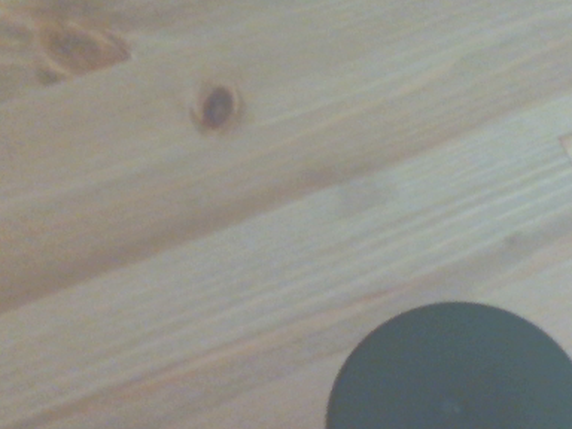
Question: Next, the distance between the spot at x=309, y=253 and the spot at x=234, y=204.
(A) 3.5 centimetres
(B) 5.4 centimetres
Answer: A

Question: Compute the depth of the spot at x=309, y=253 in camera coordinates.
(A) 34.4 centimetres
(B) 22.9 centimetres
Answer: A

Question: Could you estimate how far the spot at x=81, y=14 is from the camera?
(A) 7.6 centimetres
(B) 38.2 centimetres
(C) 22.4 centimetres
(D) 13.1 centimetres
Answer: B

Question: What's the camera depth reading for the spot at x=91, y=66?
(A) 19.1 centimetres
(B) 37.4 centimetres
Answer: B

